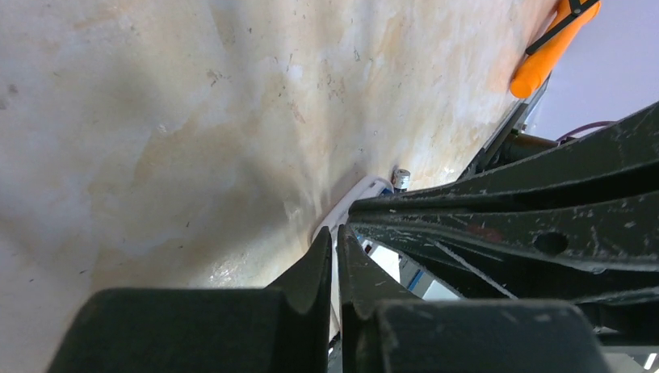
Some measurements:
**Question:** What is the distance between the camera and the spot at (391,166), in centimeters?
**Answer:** about 21.0 cm

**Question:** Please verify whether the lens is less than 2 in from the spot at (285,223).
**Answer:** no

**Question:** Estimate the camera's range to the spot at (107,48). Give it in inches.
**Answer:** about 2.8 in

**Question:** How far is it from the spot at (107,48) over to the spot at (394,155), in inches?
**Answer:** about 6.3 in

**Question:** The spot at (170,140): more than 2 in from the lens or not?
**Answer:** yes

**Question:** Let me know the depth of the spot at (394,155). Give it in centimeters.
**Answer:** about 20.7 cm

